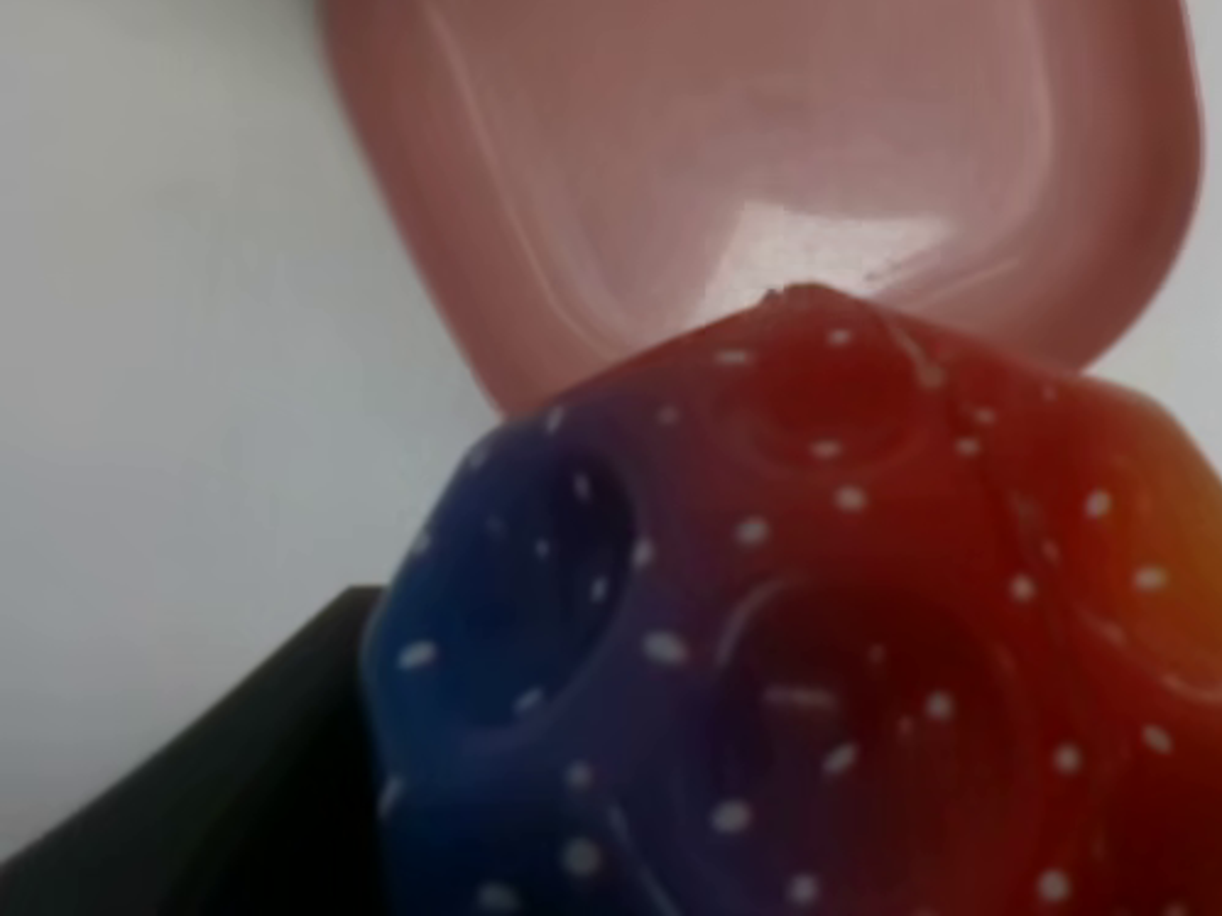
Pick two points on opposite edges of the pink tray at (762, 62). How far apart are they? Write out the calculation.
True size ≈ 14.5 cm
Edge pixels: (338, 89), (1183, 23)
Size in pixels = √((1183 - 338)² + (89 - 23)²) = 848 px
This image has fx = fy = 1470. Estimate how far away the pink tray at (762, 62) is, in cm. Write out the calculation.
Distance from the camera = focal length · true size / size in pixels = 1470 · 14.5 / 848 = 25.1 cm
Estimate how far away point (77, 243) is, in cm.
24.0
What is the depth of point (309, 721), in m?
0.096
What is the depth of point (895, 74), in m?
0.259
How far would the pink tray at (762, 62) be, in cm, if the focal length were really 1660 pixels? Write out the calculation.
Distance from the camera = focal length · true size / size in pixels = 1660 · 14.5 / 848 = 28.4 cm
